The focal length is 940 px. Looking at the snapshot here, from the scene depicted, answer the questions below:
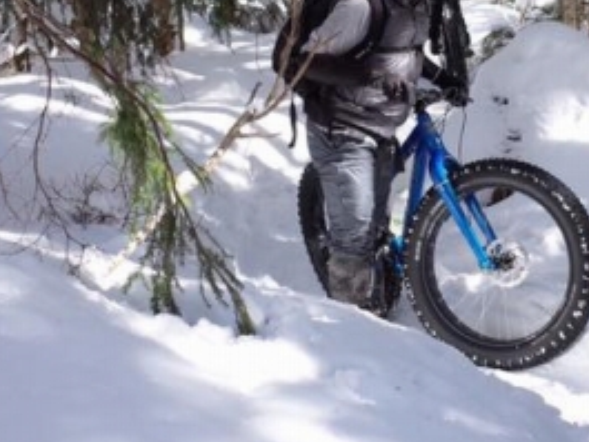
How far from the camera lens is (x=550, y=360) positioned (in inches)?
202

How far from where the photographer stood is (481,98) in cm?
863

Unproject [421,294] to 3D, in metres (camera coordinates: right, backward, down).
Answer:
(0.71, -5.36, 0.41)

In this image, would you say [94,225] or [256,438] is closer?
[256,438]

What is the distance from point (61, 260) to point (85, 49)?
1.07m

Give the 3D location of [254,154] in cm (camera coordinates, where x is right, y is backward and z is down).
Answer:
(-38, -985, -69)

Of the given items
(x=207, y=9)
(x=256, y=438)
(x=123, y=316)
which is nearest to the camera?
(x=256, y=438)

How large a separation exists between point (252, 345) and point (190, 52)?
14490mm

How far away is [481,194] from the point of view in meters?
5.32

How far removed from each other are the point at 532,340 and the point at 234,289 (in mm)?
2087

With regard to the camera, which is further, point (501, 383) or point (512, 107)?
point (512, 107)

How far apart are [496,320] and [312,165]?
62.0 inches

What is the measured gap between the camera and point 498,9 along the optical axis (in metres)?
36.3

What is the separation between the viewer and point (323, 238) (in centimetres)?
626

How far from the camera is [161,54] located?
658 cm

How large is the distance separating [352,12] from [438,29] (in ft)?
2.81

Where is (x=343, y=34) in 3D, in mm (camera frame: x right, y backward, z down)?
(260, -5131, -1016)

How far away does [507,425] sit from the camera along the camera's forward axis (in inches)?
143

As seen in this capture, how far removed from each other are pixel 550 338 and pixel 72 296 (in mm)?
2603

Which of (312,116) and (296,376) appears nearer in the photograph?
(296,376)

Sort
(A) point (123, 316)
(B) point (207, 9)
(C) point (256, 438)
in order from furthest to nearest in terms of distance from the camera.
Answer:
(B) point (207, 9), (A) point (123, 316), (C) point (256, 438)

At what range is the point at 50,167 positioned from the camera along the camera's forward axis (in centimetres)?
940

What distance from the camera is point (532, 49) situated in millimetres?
8653
